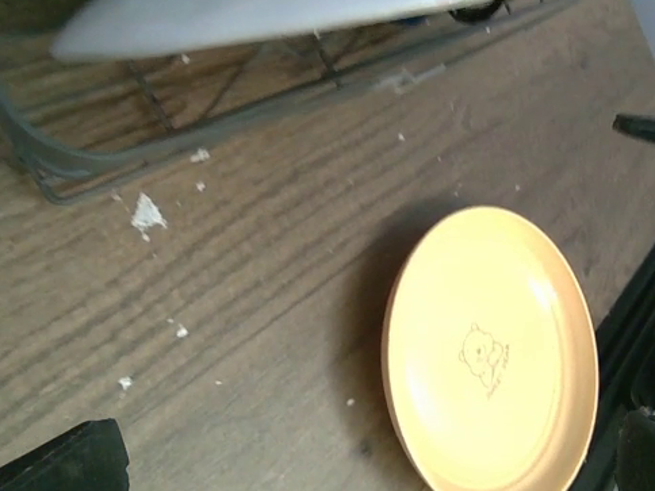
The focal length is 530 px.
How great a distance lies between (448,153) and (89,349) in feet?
0.859

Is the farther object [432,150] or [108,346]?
[432,150]

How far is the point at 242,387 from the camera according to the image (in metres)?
0.266

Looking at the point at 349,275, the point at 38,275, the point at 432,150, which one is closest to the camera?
the point at 38,275

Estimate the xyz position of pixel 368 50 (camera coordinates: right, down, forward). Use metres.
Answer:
(0.028, -0.130, 0.356)

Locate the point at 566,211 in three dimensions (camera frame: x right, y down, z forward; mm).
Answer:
(206, -29, 443)

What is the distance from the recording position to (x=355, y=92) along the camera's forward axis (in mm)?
342

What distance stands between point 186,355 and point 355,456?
0.362 ft

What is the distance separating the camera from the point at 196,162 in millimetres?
277

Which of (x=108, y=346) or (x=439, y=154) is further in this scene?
(x=439, y=154)

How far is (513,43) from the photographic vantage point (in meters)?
0.449

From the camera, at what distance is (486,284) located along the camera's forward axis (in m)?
0.359

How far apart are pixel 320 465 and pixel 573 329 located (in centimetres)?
22.2

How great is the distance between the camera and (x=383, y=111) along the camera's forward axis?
352 mm

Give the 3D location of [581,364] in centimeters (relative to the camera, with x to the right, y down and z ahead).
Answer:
(18.9, 8.9, 37.9)

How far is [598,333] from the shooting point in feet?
1.437

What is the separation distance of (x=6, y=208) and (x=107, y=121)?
0.198ft

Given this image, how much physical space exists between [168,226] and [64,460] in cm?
19.2

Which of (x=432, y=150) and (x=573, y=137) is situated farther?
(x=573, y=137)

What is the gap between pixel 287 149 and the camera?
30.8cm

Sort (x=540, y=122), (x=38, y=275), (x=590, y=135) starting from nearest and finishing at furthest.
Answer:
(x=38, y=275)
(x=540, y=122)
(x=590, y=135)

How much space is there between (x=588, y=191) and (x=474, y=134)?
5.86 inches

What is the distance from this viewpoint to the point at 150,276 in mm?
254
